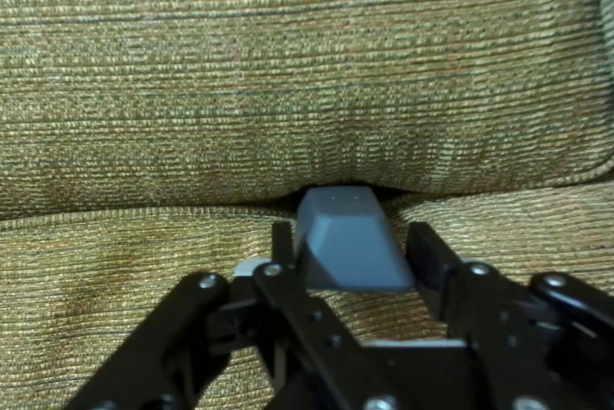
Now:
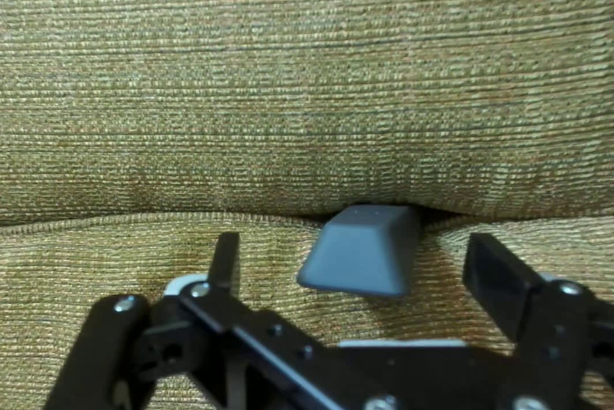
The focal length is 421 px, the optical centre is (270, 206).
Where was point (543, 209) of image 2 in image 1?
[488, 183]
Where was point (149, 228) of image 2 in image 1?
[73, 228]
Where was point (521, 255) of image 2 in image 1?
[464, 233]
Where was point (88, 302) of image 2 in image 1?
[4, 319]
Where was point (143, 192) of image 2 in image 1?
[60, 188]
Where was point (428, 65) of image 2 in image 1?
[371, 35]
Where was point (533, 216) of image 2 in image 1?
[478, 191]
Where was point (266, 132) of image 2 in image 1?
[197, 114]
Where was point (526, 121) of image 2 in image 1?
[473, 94]
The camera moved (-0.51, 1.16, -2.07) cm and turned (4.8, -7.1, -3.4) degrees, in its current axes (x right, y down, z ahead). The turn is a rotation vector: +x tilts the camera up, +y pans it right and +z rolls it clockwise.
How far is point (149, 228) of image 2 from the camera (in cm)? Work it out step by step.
In image 1: (73, 228)
Lens distortion: small
Corrected for the turn = (73, 228) rotated by (-4.8, 7.1, 3.4) degrees = (130, 252)
Shift in y = 252 − 228 = 24 px
Pixels from centre = 252 − 206 = 46 px
Depth = (focal length × move down − pixels from centre × move ahead) ÷ shift = (421 × 1.16 − 46 × (-2.07)) ÷ 24 = (488.36 − (-95.22)) ÷ 24 = 583.58 ÷ 24 = 24.3 cm
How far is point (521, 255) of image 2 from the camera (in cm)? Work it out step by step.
In image 1: (464, 233)
Lens distortion: small
Corrected for the turn = (464, 233) rotated by (-4.8, 7.1, 3.4) degrees = (531, 286)
Shift in y = 286 − 255 = 31 px
Pixels from centre = 286 − 206 = 80 px
Depth = (focal length × move down − pixels from centre × move ahead) ÷ shift = (421 × 1.16 − 80 × (-2.07)) ÷ 31 = (488.36 − (-165.6)) ÷ 31 = 653.96 ÷ 31 = 21.1 cm
